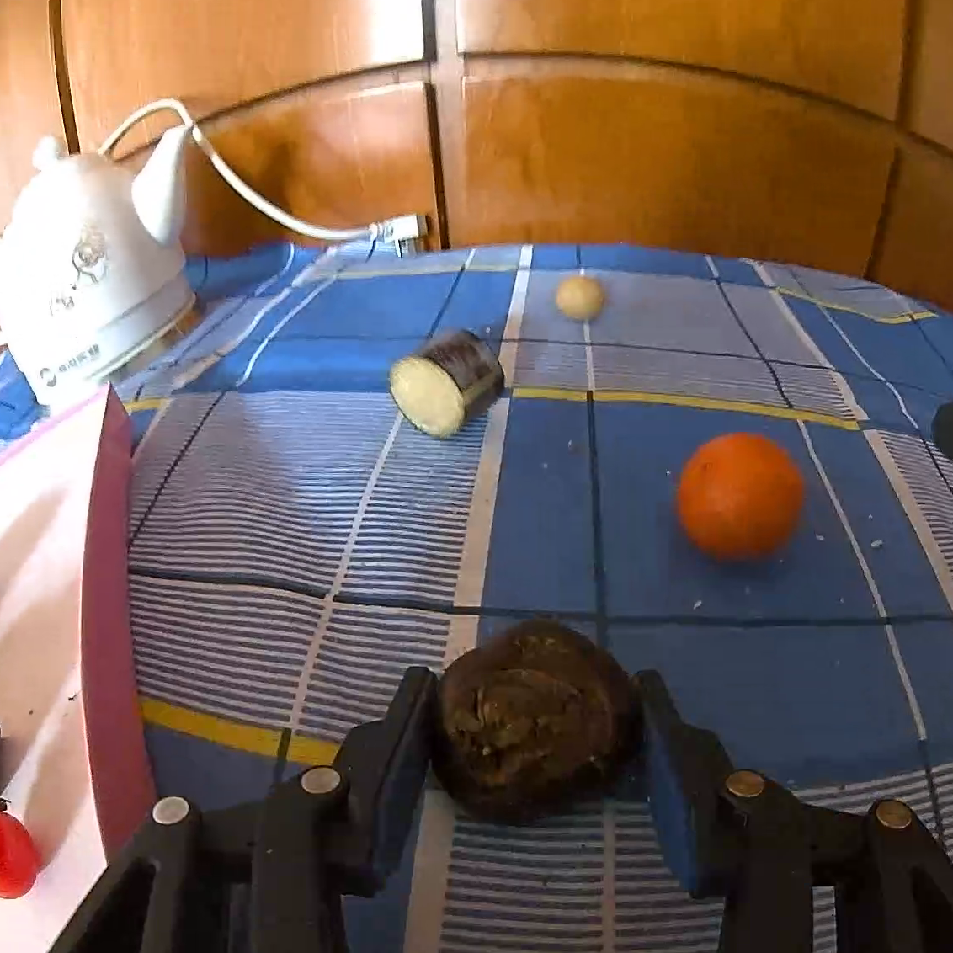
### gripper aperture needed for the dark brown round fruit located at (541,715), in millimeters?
46 millimeters.

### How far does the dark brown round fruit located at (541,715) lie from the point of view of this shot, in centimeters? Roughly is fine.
10 centimeters.

